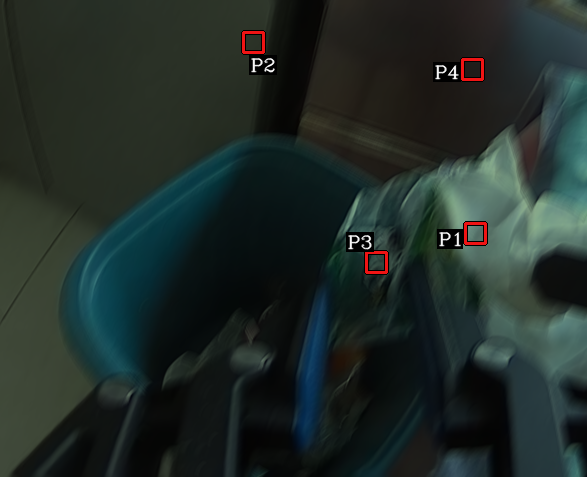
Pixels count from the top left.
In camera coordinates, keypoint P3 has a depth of 12.3 centimetres.
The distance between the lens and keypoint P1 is 13.0 centimetres.
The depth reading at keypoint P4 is 53.7 centimetres.
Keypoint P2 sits 51.5 centimetres from the camera.
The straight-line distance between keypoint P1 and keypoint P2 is 46.7 centimetres.
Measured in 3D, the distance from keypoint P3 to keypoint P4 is 52.4 centimetres.
